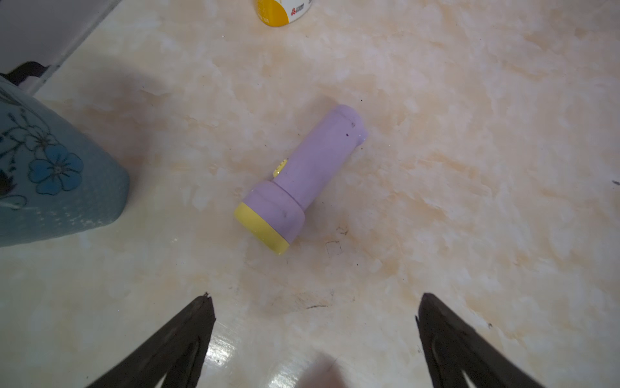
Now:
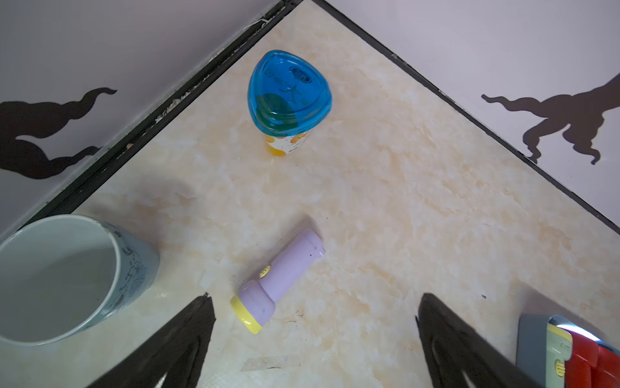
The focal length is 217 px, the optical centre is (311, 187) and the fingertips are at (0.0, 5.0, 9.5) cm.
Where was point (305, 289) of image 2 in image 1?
[345, 196]
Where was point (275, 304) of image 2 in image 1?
[304, 212]
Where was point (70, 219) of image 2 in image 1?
out of view
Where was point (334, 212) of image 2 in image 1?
[371, 92]
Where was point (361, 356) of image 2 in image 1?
[443, 279]
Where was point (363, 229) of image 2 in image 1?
[417, 110]
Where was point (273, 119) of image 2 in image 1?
out of view
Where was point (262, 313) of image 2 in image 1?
[284, 219]
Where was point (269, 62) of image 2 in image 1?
out of view
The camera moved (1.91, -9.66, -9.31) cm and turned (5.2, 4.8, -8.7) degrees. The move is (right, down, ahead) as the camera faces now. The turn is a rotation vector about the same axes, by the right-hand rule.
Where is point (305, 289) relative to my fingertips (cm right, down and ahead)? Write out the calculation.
In image 1: (345, 196)
Lens distortion: small, but non-square pixels can throw off triangulation
Estimated depth ~ 28.5 cm
Right of the camera ~ -0.8 cm
Down from the camera ~ 12.6 cm
Offset = (right, down, depth) - fingertips = (-0.8, 12.6, 28.5) - (0.0, 5.0, 9.5) = (-0.8, 7.6, 19.0) cm
Is that point where the fingertips would close? no
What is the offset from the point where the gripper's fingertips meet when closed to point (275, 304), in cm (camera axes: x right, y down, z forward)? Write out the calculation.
In image 1: (304, 212)
Lens distortion: small, but non-square pixels can throw off triangulation
Estimated depth ~ 25.1 cm
Right of the camera ~ -4.2 cm
Down from the camera ~ 12.7 cm
Offset = (right, down, depth) - fingertips = (-4.2, 12.7, 25.1) - (0.0, 5.0, 9.5) = (-4.2, 7.7, 15.6) cm
Is that point where the fingertips would close? no
